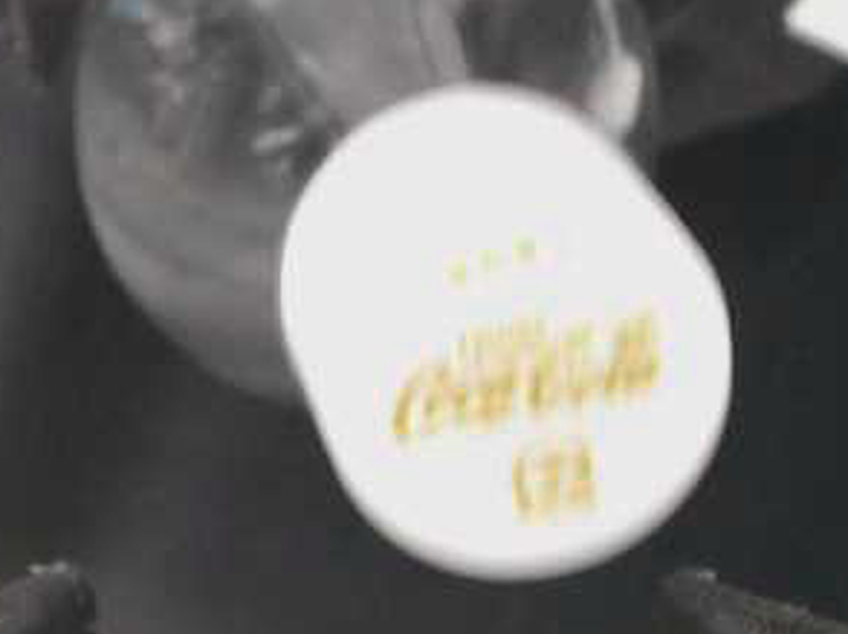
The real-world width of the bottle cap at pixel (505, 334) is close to 33 millimeters.
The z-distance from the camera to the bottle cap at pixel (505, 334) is 144 millimeters.
